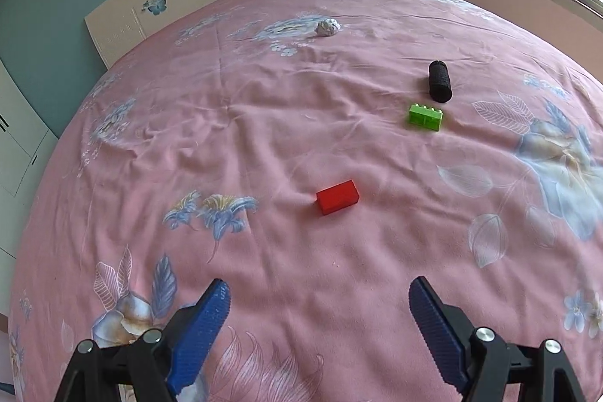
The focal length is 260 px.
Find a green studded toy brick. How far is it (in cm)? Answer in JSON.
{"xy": [424, 117], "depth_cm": 30.4}
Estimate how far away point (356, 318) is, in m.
0.210
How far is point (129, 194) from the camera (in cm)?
34.8
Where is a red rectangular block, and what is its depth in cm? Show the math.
Pixel: (337, 197)
Opposite edges: (317, 205), (357, 190)
Span in the image = √((357 - 317)² + (205 - 190)²) = 43 px
True span ≈ 4.3 cm
Depth = focal length · true span / span in the image = 260 · 4.3 / 43 = 26.0 cm
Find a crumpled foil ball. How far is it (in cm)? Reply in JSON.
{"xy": [327, 28], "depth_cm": 48.6}
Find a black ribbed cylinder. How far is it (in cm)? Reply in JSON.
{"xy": [440, 81], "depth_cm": 31.3}
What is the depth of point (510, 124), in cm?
28.6
